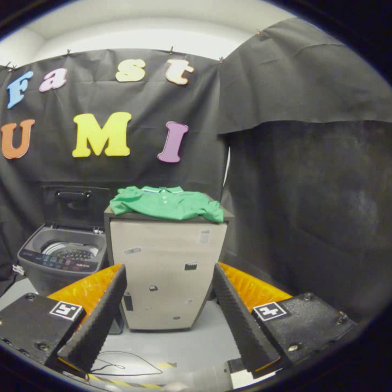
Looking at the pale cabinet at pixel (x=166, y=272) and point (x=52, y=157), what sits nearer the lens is the pale cabinet at pixel (x=166, y=272).
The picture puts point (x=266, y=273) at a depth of seventy-eight centimetres.
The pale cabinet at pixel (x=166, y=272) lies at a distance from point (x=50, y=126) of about one hundred sixteen centimetres.
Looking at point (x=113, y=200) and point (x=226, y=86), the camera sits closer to point (x=113, y=200).
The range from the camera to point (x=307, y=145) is fifty-five centimetres.
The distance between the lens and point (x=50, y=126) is seventy-five centimetres.
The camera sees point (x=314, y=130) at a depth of fifty centimetres.
